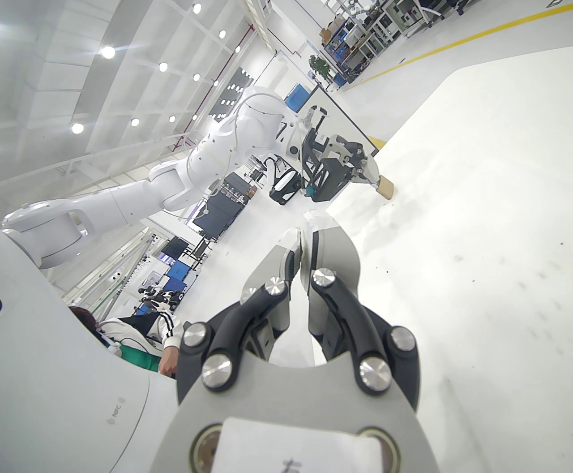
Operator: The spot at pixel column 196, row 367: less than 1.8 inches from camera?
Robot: nope
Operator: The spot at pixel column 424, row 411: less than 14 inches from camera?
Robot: yep
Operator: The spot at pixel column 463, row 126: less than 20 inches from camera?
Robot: yep
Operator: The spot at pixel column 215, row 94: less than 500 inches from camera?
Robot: yep
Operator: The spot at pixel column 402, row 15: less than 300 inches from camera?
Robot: yep
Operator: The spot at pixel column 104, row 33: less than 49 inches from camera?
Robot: nope
